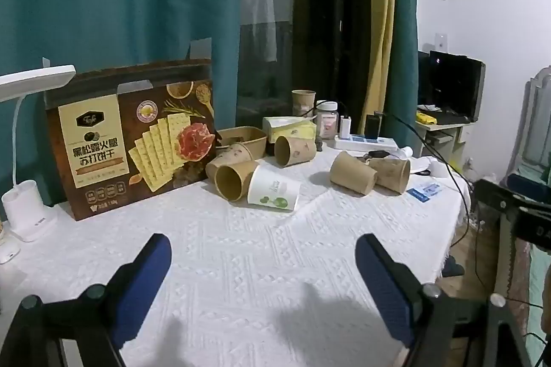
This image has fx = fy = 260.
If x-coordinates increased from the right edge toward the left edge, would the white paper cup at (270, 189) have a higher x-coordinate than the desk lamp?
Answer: No
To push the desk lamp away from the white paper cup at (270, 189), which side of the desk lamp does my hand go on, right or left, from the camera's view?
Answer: Right
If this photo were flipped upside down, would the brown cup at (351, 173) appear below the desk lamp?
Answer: No
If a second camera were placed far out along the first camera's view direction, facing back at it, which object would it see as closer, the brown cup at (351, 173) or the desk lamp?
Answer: The brown cup
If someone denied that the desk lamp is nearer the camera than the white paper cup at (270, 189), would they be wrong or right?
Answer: Wrong
